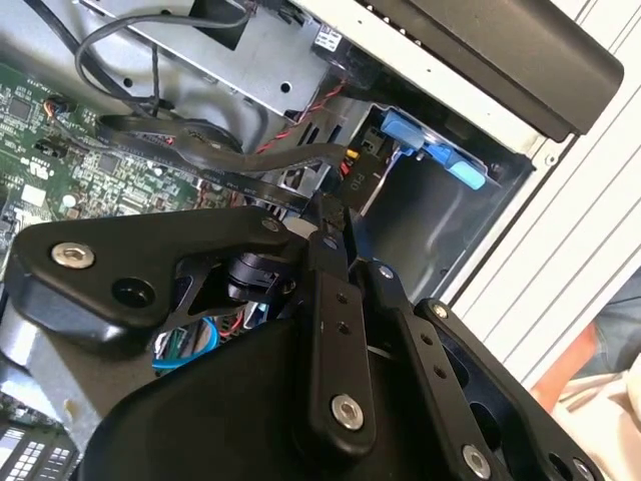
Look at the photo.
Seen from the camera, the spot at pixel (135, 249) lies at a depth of 3.1 inches.
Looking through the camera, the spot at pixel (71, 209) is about 10.8 inches away.
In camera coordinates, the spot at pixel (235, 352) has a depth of 3.0 inches.
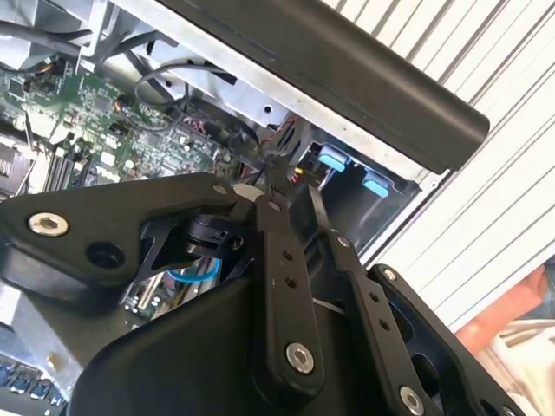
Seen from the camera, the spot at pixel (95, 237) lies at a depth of 2.7 inches.
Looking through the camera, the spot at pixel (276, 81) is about 6.6 inches away.
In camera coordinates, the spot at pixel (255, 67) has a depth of 6.5 inches.
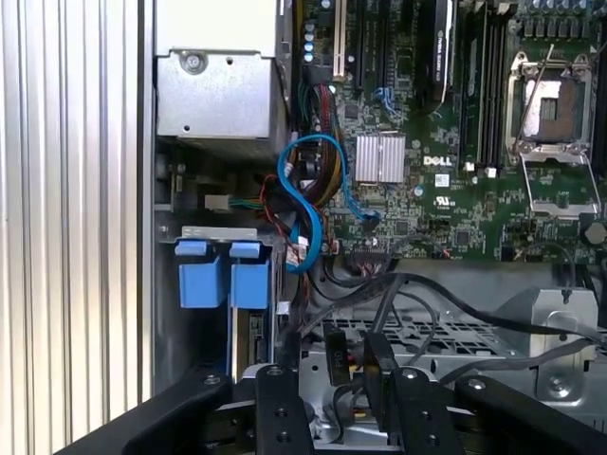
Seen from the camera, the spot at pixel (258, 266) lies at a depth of 8.6 inches.
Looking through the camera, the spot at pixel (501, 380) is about 11.0 inches away.
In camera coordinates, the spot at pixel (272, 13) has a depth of 7.9 inches.
